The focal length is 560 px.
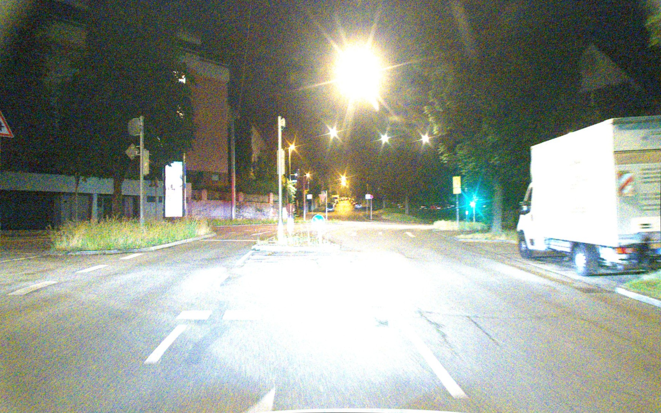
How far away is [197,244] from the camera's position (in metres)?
21.2

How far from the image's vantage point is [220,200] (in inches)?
1853

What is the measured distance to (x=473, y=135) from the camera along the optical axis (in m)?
23.6

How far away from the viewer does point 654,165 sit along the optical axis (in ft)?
33.8

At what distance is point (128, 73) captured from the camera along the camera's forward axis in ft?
95.3

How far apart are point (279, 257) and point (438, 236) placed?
1260cm

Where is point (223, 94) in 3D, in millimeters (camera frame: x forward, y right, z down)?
(52219, -10580, -9716)

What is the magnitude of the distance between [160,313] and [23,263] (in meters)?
8.30

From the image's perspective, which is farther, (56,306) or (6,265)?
(6,265)

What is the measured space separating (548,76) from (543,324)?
55.9 ft

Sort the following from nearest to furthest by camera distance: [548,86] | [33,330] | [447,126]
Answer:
[33,330] < [548,86] < [447,126]

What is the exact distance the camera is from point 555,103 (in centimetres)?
2288

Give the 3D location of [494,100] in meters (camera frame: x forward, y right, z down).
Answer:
(20.85, 5.95, -3.67)

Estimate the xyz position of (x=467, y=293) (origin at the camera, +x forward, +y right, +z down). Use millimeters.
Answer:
(9759, 2305, 1504)

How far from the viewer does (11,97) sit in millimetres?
23578

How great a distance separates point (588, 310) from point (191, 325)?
5.74 metres

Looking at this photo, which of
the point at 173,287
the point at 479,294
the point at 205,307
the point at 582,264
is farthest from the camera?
the point at 582,264

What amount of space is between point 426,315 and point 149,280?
593cm

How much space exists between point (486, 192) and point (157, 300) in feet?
58.3

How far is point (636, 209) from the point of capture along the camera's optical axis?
10.3 metres

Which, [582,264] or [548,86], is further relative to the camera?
[548,86]

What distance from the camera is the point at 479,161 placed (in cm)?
2403
